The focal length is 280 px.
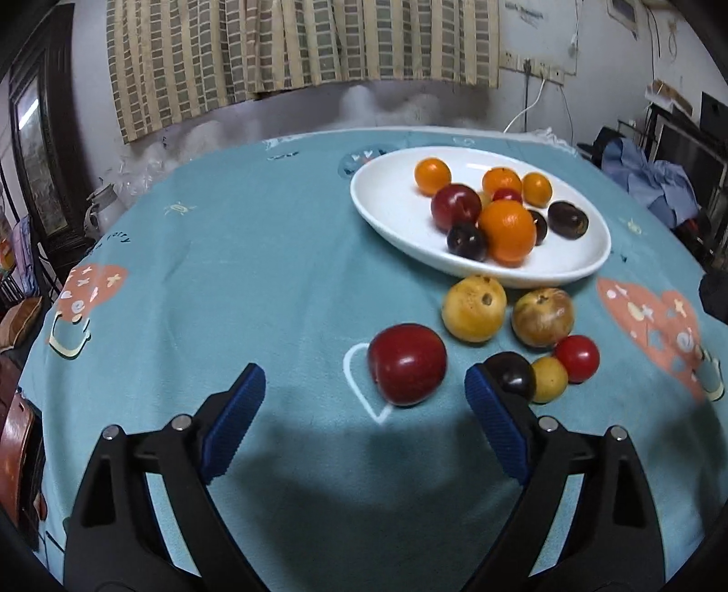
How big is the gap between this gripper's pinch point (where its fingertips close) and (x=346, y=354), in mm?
26

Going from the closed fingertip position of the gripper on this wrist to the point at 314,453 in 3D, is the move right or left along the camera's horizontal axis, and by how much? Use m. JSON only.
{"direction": "left", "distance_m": 0.023}

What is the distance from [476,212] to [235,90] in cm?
87.6

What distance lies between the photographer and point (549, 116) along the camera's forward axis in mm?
825

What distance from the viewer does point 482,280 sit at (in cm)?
14.4

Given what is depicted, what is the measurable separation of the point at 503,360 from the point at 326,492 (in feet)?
0.337

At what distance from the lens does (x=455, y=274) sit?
170 mm

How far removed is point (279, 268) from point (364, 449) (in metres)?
0.146

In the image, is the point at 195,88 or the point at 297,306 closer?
the point at 297,306

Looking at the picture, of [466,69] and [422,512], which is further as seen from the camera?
[466,69]

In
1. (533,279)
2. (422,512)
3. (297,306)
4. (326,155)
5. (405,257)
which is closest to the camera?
(422,512)

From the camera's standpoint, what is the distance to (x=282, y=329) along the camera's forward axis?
16.8cm

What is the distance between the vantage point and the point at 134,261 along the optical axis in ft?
0.745

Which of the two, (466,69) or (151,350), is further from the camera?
(466,69)

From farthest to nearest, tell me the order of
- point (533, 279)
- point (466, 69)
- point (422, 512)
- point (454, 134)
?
point (466, 69), point (454, 134), point (533, 279), point (422, 512)

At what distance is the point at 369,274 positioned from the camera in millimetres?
200

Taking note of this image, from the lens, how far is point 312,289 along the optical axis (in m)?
0.192

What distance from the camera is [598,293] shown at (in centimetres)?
17.2

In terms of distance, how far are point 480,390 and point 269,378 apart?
0.109 m

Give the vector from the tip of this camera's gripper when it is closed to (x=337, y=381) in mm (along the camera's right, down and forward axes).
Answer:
(-14, 14, 12)

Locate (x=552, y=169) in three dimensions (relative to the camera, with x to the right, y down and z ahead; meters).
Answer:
(0.304, -0.192, 0.346)

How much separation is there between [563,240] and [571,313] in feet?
0.420

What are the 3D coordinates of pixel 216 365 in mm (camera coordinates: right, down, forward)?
(-89, 46, 148)

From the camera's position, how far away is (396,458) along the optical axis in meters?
0.112

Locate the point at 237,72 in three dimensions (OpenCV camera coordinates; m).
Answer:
(-0.389, -0.668, 0.602)

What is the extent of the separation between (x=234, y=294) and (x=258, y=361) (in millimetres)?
65

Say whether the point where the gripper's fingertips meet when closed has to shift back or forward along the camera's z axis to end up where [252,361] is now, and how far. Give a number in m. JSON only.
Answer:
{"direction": "forward", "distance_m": 0.021}
